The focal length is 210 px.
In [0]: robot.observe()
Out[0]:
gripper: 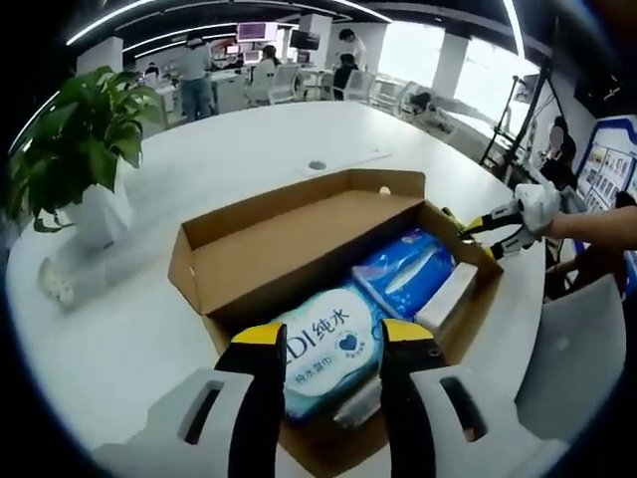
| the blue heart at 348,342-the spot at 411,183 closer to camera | blue heart at 348,342 |
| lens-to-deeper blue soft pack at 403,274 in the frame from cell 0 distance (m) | 0.218 |
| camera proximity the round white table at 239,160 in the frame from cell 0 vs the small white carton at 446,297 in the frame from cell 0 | small white carton |
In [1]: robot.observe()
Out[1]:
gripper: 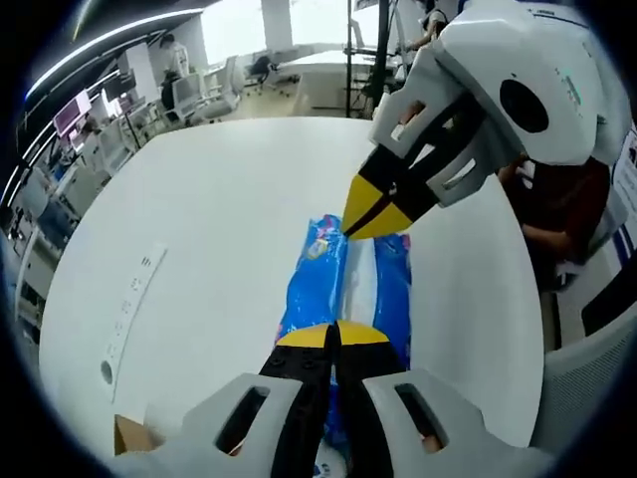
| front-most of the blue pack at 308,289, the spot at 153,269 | blue pack at 308,289 |
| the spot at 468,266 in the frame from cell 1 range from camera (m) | 0.222 |
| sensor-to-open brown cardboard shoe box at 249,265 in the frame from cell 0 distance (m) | 0.187 |
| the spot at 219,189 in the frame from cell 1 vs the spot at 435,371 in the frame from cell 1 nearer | spot at 435,371 in the frame from cell 1 |
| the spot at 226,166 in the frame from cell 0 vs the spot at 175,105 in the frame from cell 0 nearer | spot at 226,166 in the frame from cell 0 |
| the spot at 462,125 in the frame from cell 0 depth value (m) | 1.691 |
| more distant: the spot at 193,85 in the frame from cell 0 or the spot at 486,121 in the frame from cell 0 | spot at 486,121 in the frame from cell 0 |
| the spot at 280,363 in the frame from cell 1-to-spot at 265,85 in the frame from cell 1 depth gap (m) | 3.204 |
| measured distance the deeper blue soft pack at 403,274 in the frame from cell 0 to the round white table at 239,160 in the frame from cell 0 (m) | 0.430 |
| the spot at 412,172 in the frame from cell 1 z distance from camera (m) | 0.108 |
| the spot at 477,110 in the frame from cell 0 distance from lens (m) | 3.032 |
